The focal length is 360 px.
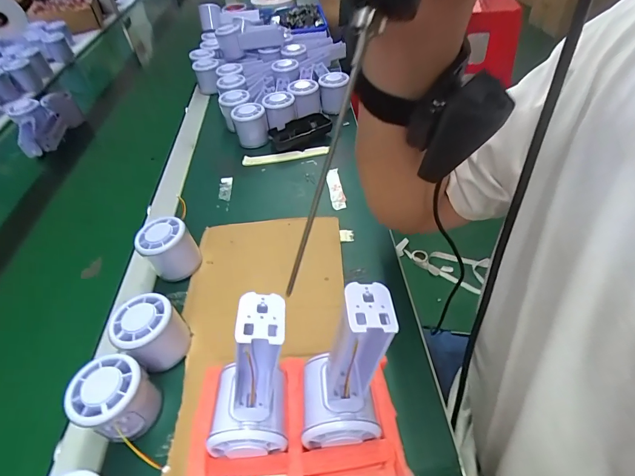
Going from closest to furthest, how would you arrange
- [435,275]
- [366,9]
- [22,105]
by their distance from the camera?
[366,9] → [22,105] → [435,275]

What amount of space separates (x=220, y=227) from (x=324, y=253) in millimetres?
146

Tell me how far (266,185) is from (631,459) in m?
0.477

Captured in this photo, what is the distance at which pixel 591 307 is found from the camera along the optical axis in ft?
0.786

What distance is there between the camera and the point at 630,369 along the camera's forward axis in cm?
21.9

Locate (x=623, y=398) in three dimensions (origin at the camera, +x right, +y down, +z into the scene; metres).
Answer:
(0.189, 0.099, 0.223)

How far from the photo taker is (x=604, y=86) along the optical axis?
0.236 meters

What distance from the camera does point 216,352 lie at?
1.178 ft

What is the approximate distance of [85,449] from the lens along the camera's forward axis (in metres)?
0.310

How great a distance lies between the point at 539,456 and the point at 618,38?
31.1cm

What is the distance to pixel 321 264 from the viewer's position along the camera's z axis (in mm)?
419

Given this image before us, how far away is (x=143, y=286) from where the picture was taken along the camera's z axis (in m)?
0.430

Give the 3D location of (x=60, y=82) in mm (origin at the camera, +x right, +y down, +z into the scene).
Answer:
(-630, -382, 887)

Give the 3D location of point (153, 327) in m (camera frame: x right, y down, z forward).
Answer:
(-0.148, 0.081, 0.327)

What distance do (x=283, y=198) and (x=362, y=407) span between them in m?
0.339

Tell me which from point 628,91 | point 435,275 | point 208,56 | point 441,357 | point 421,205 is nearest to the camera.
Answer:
point 628,91

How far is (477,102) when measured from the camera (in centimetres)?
18.6

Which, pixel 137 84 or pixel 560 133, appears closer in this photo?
pixel 560 133

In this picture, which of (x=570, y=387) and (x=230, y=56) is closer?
(x=570, y=387)

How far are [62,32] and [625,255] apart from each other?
1.167 metres

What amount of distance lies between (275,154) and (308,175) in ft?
0.250

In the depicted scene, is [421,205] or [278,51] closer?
[421,205]

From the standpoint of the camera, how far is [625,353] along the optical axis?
222 mm
